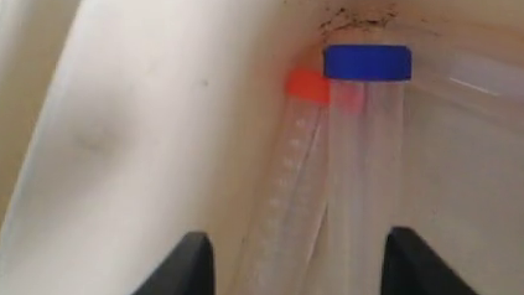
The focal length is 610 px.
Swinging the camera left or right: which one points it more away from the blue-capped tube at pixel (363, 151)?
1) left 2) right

1)

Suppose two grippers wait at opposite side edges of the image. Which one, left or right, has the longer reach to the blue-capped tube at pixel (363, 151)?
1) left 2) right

1)

